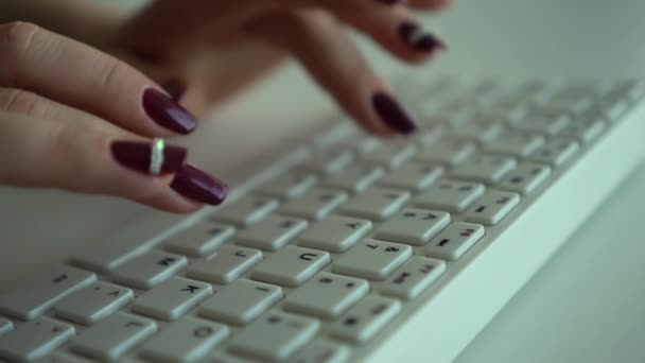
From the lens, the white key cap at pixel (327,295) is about 24 centimetres away.
